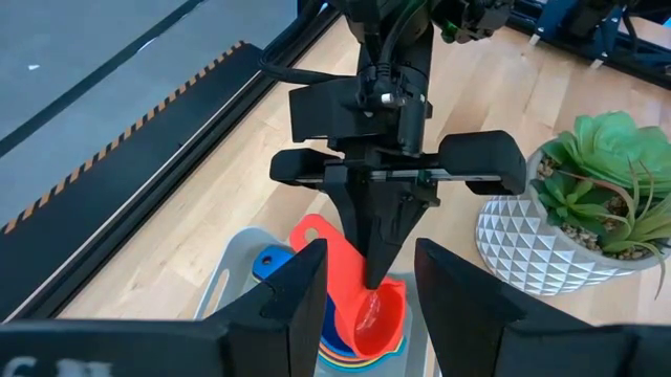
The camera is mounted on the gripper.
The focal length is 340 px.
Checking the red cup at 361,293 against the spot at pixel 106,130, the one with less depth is the red cup at 361,293.
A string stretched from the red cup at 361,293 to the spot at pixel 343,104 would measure 13.1 centimeters.
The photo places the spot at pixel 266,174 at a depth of 42.3 centimeters.
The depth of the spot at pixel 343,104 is 19.2 centimeters.
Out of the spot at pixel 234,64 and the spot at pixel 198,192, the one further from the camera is the spot at pixel 234,64.
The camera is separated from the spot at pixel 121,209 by 36.9 centimeters.
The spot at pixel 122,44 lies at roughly 170.4 centimeters from the camera.
